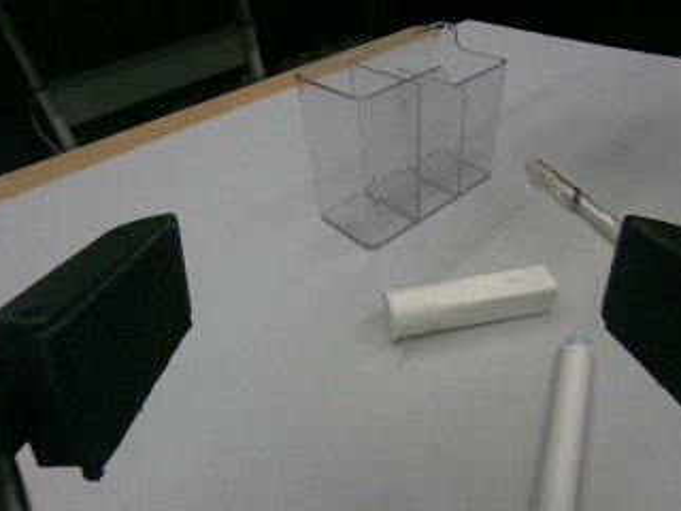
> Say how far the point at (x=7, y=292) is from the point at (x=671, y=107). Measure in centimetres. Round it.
roughly 55 cm
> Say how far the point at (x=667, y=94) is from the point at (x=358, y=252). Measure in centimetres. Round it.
roughly 36 cm
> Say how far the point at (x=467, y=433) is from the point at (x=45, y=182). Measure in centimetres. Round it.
roughly 45 cm
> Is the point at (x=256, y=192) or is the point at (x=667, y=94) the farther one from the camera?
the point at (x=667, y=94)
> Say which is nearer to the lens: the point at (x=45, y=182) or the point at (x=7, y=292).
the point at (x=7, y=292)
